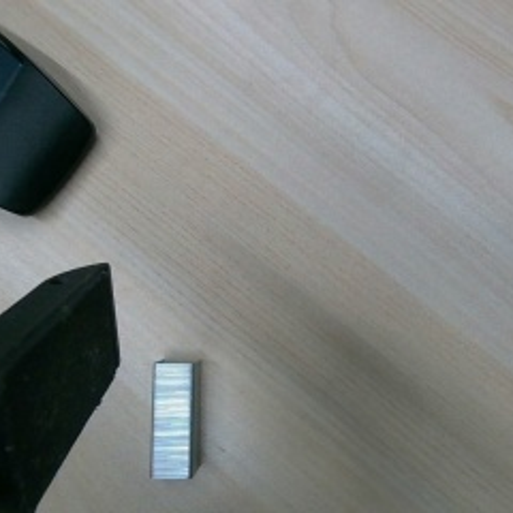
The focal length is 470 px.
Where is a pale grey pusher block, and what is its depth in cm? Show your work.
Position in the image: (174, 456)
Opposite edges: (174, 478), (176, 362)
Apparent span = sqrt((176 - 174)^2 + (478 - 362)^2) = 116 px
Actual span: about 3.4 cm
Distance from the camera = focal length * actual span / apparent span = 470 * 3.4 / 116 = 13.8 cm
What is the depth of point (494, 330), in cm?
14.7
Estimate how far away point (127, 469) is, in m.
0.148
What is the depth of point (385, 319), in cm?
14.9
